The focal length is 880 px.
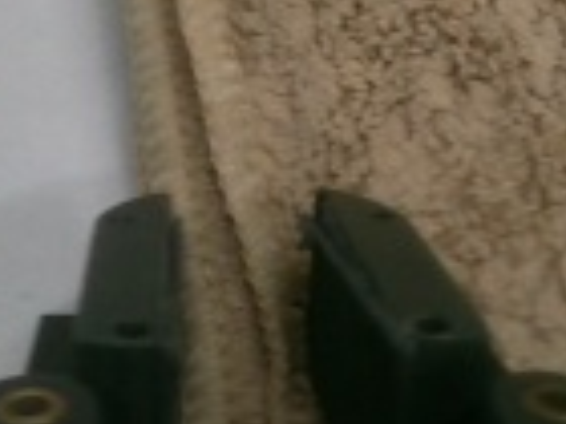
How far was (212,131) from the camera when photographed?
4.64 inches

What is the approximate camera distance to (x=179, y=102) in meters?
0.13

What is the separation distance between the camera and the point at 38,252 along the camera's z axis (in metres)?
0.15

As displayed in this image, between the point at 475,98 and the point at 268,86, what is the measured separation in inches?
1.17

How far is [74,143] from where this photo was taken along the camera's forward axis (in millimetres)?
158

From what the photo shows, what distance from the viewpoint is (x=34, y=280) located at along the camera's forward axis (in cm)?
14.6

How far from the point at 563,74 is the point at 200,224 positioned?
6.0cm

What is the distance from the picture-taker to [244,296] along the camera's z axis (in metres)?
0.11

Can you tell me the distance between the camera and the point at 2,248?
14.7 centimetres

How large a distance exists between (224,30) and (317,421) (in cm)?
6.2

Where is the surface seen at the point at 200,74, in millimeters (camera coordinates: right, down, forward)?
(-12, -19, 124)

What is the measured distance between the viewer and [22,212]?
0.15m

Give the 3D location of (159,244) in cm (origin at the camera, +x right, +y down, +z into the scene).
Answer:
(-1.3, 0.3, 8.8)

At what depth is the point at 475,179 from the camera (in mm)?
123

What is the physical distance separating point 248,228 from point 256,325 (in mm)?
12

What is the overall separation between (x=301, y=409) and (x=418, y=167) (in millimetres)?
39

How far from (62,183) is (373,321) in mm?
92

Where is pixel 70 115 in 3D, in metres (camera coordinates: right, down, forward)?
(-0.040, -0.018, 0.160)

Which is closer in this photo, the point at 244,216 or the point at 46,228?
the point at 244,216
